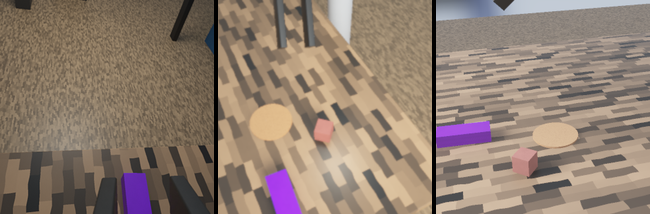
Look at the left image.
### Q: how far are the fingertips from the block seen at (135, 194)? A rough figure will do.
About 0.32 m.

